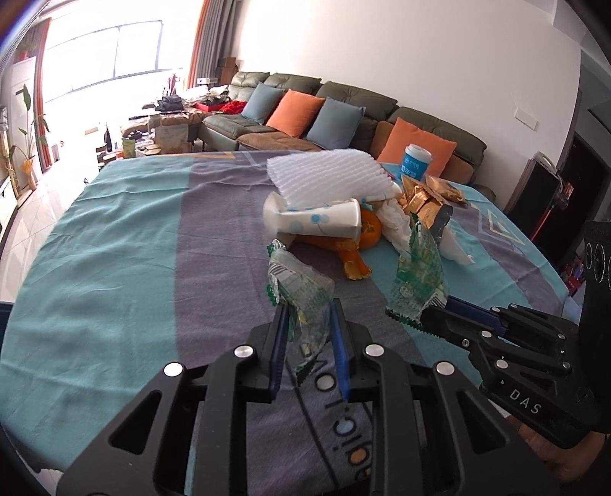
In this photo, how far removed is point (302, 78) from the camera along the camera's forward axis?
1.819m

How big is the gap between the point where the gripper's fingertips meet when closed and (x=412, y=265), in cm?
7.6

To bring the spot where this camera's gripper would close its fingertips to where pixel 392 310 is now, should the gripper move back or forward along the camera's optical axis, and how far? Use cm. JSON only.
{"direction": "forward", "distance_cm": 2.7}

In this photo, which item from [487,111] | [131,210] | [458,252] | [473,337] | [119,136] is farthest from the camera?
[119,136]

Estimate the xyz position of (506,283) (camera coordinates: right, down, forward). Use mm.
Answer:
(290, 54, 247)

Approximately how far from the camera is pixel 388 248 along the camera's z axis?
0.811 feet

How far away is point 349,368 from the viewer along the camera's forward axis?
72mm

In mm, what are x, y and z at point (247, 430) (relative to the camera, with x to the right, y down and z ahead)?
(-32, 98, 94)

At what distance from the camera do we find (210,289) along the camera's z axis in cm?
16.1

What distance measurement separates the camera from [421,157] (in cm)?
39.5

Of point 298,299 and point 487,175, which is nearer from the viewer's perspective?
point 298,299

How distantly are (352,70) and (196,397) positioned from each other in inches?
89.92

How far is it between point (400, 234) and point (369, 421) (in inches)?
6.85

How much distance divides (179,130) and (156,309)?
1053mm

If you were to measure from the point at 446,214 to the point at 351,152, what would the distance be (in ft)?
0.407

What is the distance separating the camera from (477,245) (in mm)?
308

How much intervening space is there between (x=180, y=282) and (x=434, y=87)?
1892 mm

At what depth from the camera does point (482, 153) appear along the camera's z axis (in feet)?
3.692

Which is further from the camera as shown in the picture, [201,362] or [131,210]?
[131,210]

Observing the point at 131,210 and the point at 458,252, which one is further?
the point at 458,252

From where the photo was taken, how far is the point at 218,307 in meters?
0.152

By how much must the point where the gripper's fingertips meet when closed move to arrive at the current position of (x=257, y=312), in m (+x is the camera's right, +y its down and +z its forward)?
(-0.034, 0.011, 0.026)

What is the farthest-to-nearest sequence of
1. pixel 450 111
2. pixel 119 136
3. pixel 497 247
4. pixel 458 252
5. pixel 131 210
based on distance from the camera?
pixel 119 136 > pixel 450 111 > pixel 497 247 > pixel 458 252 > pixel 131 210

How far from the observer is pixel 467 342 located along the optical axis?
0.101 m

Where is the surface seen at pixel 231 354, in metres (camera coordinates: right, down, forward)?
(-0.027, 0.038, 0.074)

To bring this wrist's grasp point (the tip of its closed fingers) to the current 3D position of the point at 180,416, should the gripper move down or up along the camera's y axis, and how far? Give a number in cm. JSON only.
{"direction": "down", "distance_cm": 1.7}

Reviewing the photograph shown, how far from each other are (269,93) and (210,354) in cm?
231.5
